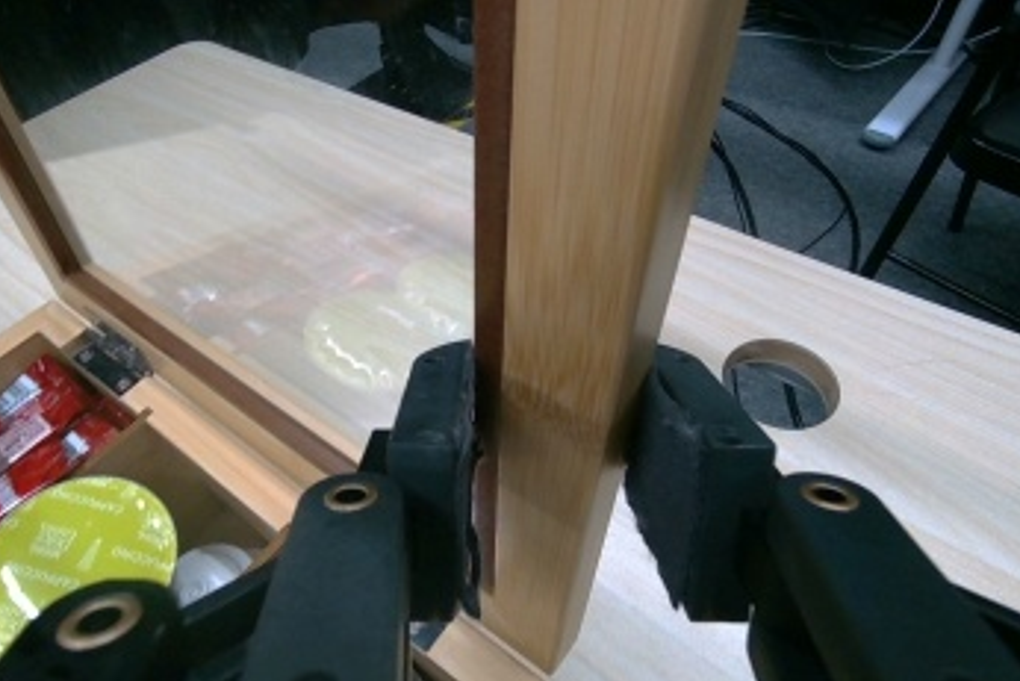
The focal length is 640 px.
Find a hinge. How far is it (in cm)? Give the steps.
Pixel: (110, 358)
Edges: (97, 379), (128, 340)
Size in pixels = √((128 − 97)² + (379 − 340)²) = 50 px
Actual size ≈ 1.7 cm
Depth = focal length × actual size / size in pixels = 640 × 1.7 / 50 = 21.8 cm
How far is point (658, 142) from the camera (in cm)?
6.3
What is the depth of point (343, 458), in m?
0.191
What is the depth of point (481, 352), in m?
0.091
